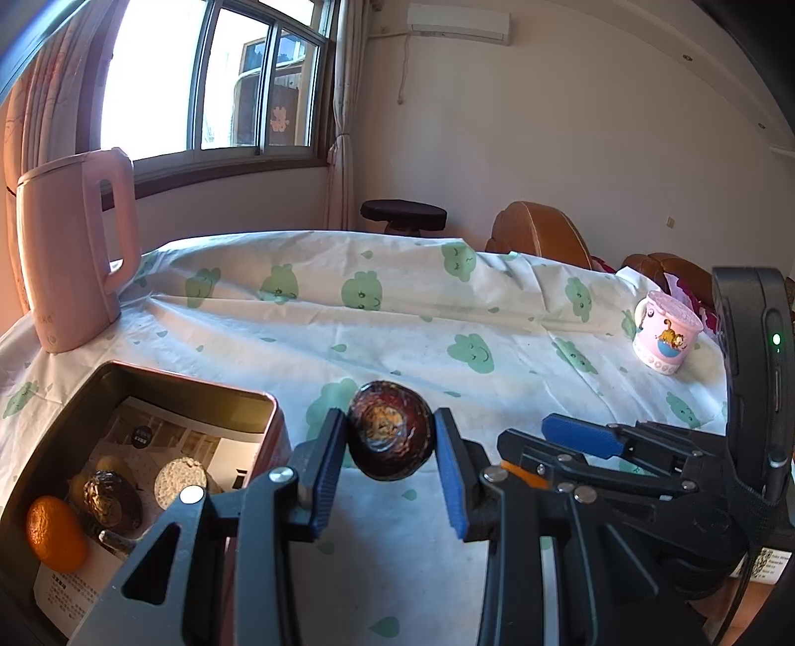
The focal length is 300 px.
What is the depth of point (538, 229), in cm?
114.3
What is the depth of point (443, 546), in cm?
12.9
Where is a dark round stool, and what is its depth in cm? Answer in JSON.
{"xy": [404, 216], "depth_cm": 184.2}
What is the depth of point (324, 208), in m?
2.120
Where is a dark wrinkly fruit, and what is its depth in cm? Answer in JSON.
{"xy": [393, 434], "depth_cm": 11.1}
